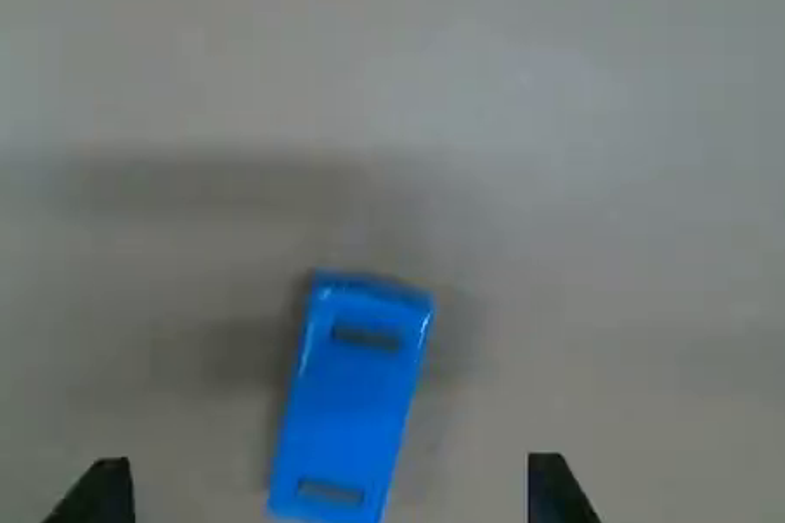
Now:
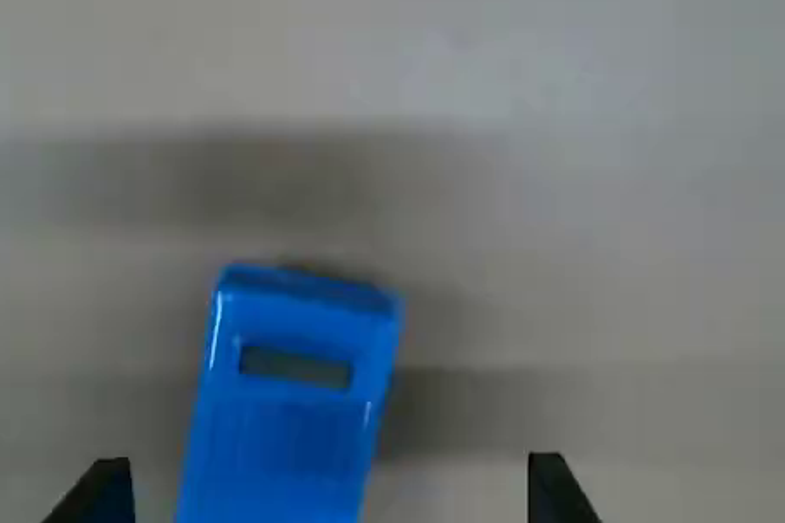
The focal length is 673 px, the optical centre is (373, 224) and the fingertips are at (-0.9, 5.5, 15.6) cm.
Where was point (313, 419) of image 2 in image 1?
[375, 374]
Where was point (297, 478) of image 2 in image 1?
[363, 411]
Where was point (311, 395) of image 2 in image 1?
[374, 359]
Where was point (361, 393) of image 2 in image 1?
[407, 359]
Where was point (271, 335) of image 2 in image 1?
[353, 319]
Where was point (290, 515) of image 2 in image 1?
[358, 435]
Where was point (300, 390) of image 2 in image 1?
[368, 355]
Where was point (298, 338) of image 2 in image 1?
[369, 322]
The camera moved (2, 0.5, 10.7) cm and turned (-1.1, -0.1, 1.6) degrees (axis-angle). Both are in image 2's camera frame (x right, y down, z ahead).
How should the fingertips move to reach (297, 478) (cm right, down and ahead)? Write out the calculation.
In image 1: (363, 411)
Lens distortion: small
With the camera's turn undone = (363, 411) rotated by (1.1, 0.1, -1.6) degrees = (369, 397)
Parallax in y = 397 - 478 = -81 px
Pixels from centre = 397 - 224 = 173 px
Depth = (focal length × move down - pixels from centre × move ahead) / parallax = (673 × 0.5 - 173 × 10.7) / (-81) = (336.5 - 1851.1) / (-81) = -1514.6 / (-81) = 18.7 cm
Right of the camera = (x - centre x) × depth / focal length = (297 - 373) × 18.7 / 673 = -2.1 cm
Down from the camera = (y - centre y) × depth / focal length = (478 - 224) × 18.7 / 673 = 7.1 cm
Offset = (right, down, depth) - fingertips = (-2.1, 7.1, 18.7) - (-0.9, 5.5, 15.6) = (-1.2, 1.6, 3.1) cm
Would closing now pinch that exact spot? no
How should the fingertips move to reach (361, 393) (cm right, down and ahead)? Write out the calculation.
In image 1: (407, 359)
Lens distortion: small
With the camera's turn undone = (407, 359) rotated by (1.1, 0.1, -1.6) degrees = (412, 345)
Parallax in x = 412 - 361 = 51 px
Pixels from centre = 412 - 373 = 39 px
Depth = (focal length × move right - pixels from centre × move ahead) / parallax = (673 × 2 - 39 × 10.7) / 51 = (1346 - 417.3) / 51 = 928.7 / 51 = 18.2 cm
Right of the camera = (x - centre x) × depth / focal length = (361 - 373) × 18.2 / 673 = -0.3 cm
Down from the camera = (y - centre y) × depth / focal length = (393 - 224) × 18.2 / 673 = 4.6 cm
Offset = (right, down, depth) - fingertips = (-0.3, 4.6, 18.2) - (-0.9, 5.5, 15.6) = (0.6, -0.9, 2.6) cm
Would closing now pinch that exact spot? no
